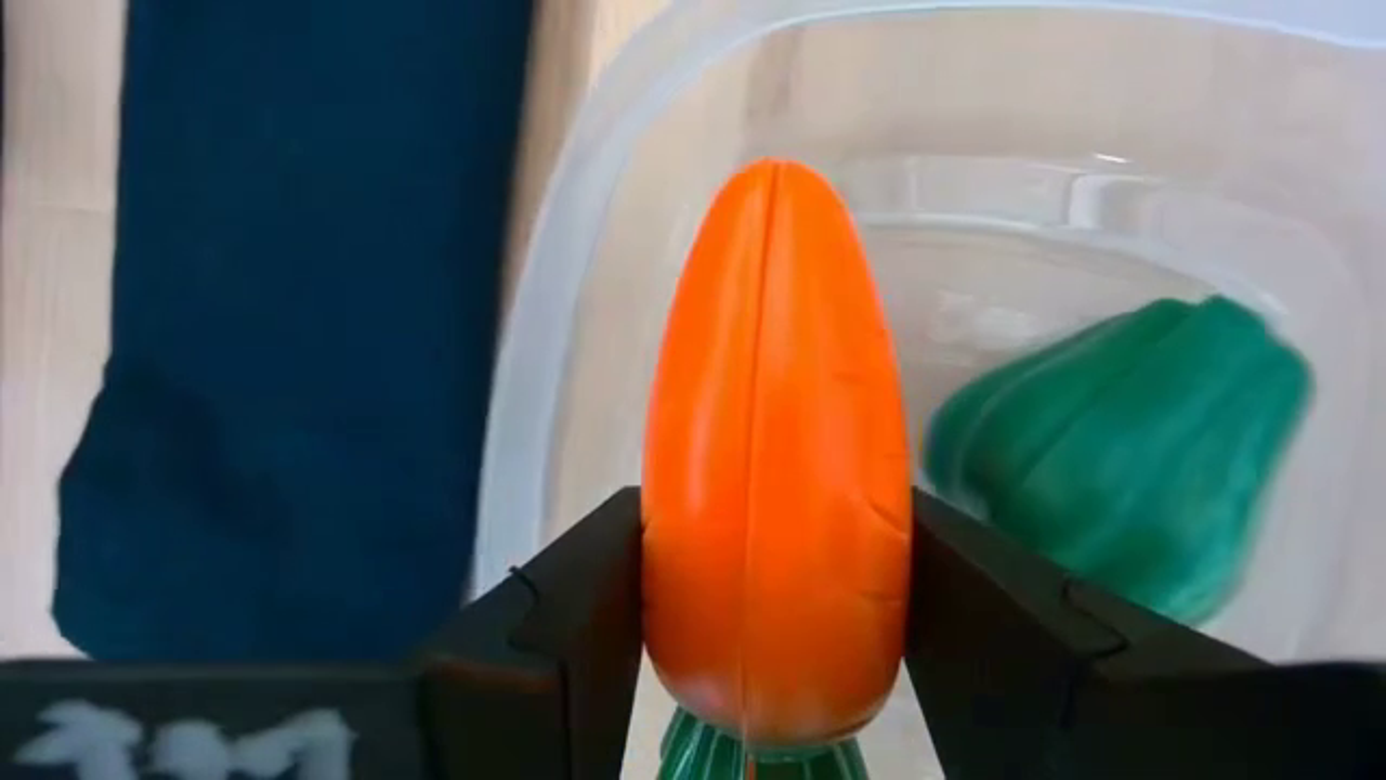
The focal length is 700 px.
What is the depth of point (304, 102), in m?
0.16
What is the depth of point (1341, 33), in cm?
12.6
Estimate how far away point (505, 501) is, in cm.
16.9
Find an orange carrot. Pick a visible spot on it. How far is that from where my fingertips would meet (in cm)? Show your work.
Where the fingertips would meet: pixel (764, 512), depth: about 10.9 cm
Orange carrot: pixel (776, 443), depth: about 7.8 cm
Ahead = object depth - fingertip depth = 7.8 - 10.9 = -3.1 cm
Right of the fingertips: about -0.2 cm
Down from the fingertips: about -1.3 cm
Straight-line distance = sqrt(ahead^2 + right^2 + down^2) = sqrt((-3.1)^2 + (-0.2)^2 + (-1.3)^2) = 3.4 cm
